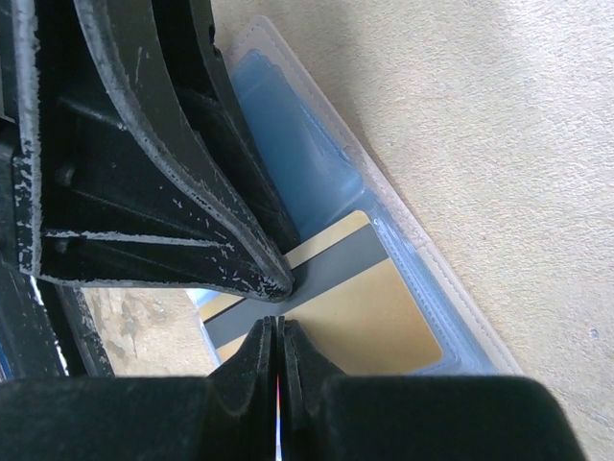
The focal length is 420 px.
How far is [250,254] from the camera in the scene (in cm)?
12.8

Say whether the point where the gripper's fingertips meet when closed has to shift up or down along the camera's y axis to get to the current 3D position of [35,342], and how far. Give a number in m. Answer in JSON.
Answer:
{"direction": "down", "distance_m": 0.032}

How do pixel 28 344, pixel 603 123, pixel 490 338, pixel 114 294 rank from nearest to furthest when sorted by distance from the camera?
pixel 603 123, pixel 490 338, pixel 114 294, pixel 28 344

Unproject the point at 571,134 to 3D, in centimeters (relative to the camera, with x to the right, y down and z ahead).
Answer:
(7.6, -2.8, 12.4)

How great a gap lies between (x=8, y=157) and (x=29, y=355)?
0.223 m

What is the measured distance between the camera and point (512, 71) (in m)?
0.127

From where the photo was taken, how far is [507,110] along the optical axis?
0.130m

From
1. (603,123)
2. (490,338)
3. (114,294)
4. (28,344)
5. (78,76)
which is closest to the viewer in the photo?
(78,76)

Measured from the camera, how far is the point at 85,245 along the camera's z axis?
0.123 metres

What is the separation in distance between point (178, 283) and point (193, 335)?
3.00 inches

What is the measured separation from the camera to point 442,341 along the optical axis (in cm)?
14.2

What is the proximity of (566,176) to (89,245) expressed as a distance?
145mm

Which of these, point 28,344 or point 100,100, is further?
point 28,344

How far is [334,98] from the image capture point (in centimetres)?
15.0

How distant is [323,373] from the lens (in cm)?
8.9

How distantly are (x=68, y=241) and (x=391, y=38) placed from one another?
0.395ft

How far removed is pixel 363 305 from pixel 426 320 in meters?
0.021

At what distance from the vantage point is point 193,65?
10.8cm

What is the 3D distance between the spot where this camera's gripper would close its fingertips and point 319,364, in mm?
53

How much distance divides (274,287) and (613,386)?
10.9 centimetres

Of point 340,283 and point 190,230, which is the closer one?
point 190,230

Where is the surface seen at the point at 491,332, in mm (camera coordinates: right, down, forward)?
(62, 34, 142)

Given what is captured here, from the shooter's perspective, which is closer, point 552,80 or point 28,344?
point 552,80

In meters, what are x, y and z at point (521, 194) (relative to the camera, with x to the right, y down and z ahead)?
(0.066, -0.011, 0.132)

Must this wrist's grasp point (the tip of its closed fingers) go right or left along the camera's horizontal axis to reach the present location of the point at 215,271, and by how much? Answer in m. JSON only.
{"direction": "left", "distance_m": 0.020}

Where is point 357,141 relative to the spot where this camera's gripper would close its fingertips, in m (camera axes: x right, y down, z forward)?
(0.028, -0.069, 0.003)

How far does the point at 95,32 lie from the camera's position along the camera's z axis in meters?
0.065
